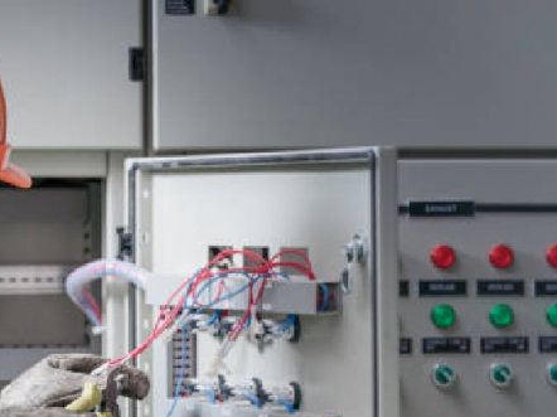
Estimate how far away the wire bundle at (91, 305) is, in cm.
227.5
